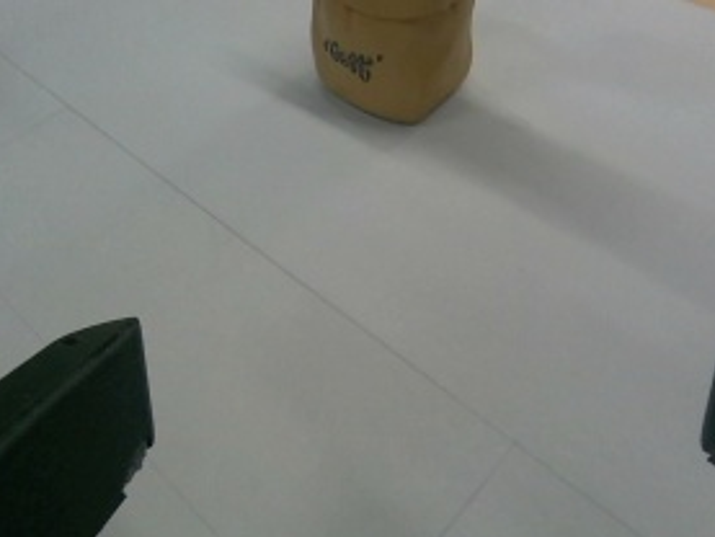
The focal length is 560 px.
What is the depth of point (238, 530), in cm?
19.1
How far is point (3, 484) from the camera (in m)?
0.058
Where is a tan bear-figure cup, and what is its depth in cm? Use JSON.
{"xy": [391, 45], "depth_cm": 25.6}
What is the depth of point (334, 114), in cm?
30.3
